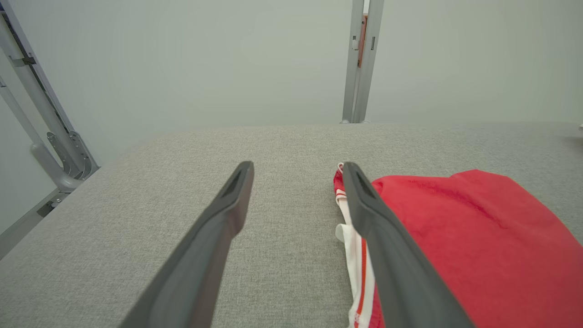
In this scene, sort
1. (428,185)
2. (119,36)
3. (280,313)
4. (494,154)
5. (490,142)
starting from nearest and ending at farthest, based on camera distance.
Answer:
1. (280,313)
2. (428,185)
3. (494,154)
4. (490,142)
5. (119,36)

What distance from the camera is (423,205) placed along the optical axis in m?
0.22

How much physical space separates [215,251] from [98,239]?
260mm

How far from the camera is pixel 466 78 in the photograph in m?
0.68

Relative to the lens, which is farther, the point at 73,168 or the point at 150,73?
the point at 73,168

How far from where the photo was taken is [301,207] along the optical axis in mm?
256

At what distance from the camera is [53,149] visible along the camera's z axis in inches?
31.22

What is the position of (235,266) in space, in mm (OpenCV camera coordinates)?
(-52, 102, 204)

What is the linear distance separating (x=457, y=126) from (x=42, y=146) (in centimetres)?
118.5

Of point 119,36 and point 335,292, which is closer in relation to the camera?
point 335,292

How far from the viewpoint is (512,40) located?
2.018 feet

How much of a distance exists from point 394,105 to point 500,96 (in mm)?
351

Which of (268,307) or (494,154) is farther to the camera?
(494,154)

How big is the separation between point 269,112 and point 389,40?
1.374 ft

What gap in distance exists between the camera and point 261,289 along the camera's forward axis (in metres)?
0.19

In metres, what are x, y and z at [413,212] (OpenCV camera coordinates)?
(0.115, 0.053, 0.207)

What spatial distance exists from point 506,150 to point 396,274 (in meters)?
0.43

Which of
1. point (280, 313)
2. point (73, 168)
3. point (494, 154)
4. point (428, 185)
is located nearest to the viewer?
point (280, 313)

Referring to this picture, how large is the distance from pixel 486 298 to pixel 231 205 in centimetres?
20.0

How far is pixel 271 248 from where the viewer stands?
217 mm

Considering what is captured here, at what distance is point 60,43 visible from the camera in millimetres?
630

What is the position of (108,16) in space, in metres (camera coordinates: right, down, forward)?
(-0.517, -0.395, 0.598)

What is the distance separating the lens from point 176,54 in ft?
2.16
